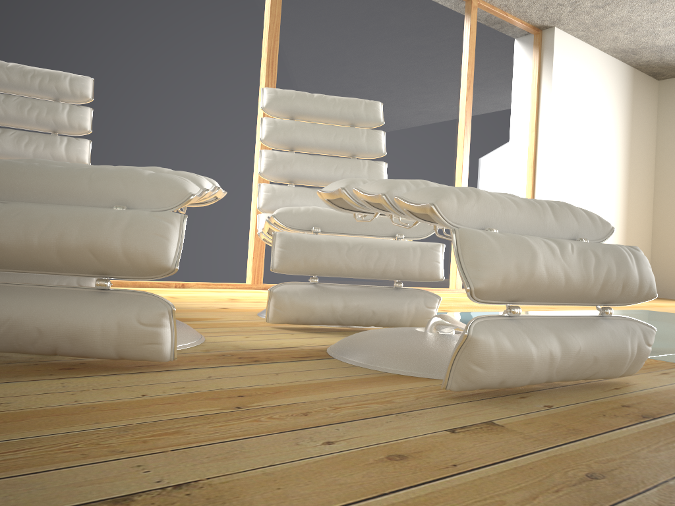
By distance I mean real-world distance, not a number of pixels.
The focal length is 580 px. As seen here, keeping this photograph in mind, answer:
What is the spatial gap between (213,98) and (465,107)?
7.35 ft

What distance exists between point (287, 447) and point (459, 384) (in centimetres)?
41

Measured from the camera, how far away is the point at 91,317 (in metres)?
1.06

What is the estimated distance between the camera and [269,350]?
4.62 feet

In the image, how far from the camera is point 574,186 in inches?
219

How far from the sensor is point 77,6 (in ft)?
9.70

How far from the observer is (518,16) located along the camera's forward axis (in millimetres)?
5149

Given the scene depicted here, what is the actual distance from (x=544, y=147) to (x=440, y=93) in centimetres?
132

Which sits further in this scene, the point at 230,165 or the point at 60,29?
the point at 230,165

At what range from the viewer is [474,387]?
1018mm

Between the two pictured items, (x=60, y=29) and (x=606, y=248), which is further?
(x=60, y=29)

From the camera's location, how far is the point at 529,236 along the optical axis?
109cm

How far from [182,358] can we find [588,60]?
561 cm

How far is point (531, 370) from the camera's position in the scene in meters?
1.04

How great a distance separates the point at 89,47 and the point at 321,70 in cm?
148

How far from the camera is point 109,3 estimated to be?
10.0 ft

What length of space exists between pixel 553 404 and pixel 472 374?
0.16 m

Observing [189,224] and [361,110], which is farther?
[189,224]

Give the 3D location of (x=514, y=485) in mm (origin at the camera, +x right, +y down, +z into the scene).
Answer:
(192, 272, 634)

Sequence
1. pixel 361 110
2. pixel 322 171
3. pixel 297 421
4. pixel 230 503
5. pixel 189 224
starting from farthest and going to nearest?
pixel 189 224 → pixel 361 110 → pixel 322 171 → pixel 297 421 → pixel 230 503

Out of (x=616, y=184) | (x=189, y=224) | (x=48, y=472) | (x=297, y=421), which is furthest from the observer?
(x=616, y=184)

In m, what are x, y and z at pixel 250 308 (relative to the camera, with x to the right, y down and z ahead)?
(-0.36, 0.30, 2.42)

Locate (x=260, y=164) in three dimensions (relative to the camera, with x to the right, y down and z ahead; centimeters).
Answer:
(-33, -30, 246)
